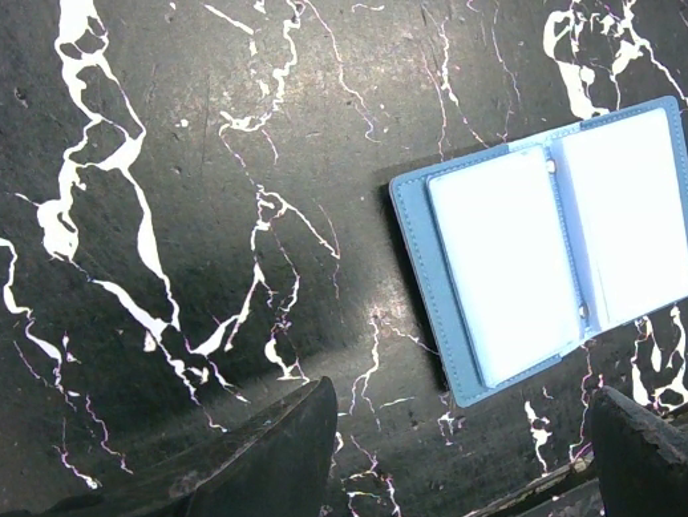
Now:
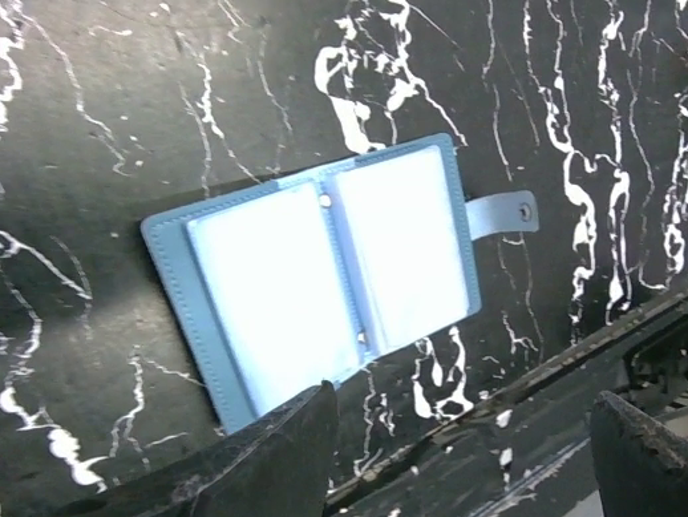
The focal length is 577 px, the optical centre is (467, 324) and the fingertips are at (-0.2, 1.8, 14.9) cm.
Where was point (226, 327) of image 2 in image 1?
[458, 289]
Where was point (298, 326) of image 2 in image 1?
[523, 293]
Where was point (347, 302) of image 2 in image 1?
[570, 272]
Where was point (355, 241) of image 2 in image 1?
[579, 208]
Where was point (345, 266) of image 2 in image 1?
[568, 234]
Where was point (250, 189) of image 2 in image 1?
[482, 152]
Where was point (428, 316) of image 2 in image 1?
[652, 292]
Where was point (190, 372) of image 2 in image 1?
[421, 336]
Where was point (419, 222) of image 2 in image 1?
[643, 189]
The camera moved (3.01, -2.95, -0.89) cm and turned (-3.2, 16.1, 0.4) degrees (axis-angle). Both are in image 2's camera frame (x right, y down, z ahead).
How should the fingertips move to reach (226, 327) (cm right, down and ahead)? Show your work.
In image 1: (458, 289)
Lens distortion: small
Without the rotation = (458, 289) rotated by (3.2, -16.1, -0.4) degrees = (290, 255)
Parallax in y = 255 − 327 = -72 px
Pixels from centre = 255 − 324 = -69 px
Depth = (focal length × move down − pixels from centre × move ahead) / parallax = (577 × (-2.95) − (-69) × (-0.89)) / (-72) = (-1702.15 − 61.41) / (-72) = -1763.56 / (-72) = 24.5 cm
Right of the camera = (x − centre x) × depth / focal length = (226 − 467) × 24.5 / 577 = -10.2 cm
Down from the camera = (y − centre y) × depth / focal length = (327 − 324) × 24.5 / 577 = 0.1 cm
From the fingertips = (right, down, depth) − fingertips = (-10.2, 0.1, 24.5) − (-0.2, 1.8, 14.9) = (-10.0, -1.7, 9.6) cm
Between the fingers? no
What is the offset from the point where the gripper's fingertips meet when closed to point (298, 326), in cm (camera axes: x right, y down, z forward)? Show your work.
In image 1: (523, 293)
Lens distortion: small
Without the rotation = (523, 293) rotated by (3.2, -16.1, -0.4) degrees = (359, 260)
Parallax in y = 260 − 326 = -66 px
Pixels from centre = 260 − 324 = -64 px
Depth = (focal length × move down − pixels from centre × move ahead) / parallax = (577 × (-2.95) − (-64) × (-0.89)) / (-66) = (-1702.15 − 56.96) / (-66) = -1759.11 / (-66) = 26.7 cm
Right of the camera = (x − centre x) × depth / focal length = (298 − 467) × 26.7 / 577 = -7.8 cm
Down from the camera = (y − centre y) × depth / focal length = (326 − 324) × 26.7 / 577 = 0.1 cm
From the fingertips = (right, down, depth) − fingertips = (-7.8, 0.1, 26.7) − (-0.2, 1.8, 14.9) = (-7.6, -1.7, 11.8) cm
Between the fingers? no
